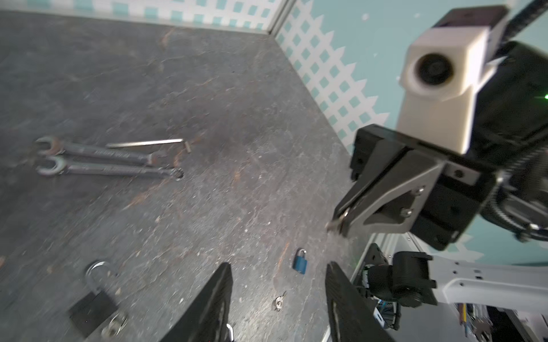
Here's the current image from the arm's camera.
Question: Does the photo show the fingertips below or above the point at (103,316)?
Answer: above

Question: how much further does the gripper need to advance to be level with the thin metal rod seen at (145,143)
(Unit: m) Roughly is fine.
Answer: around 0.24m

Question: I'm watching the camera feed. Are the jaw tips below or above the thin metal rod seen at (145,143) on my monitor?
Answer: below

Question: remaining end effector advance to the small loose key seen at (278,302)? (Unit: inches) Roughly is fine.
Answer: around 5in

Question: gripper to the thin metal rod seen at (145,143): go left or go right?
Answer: left

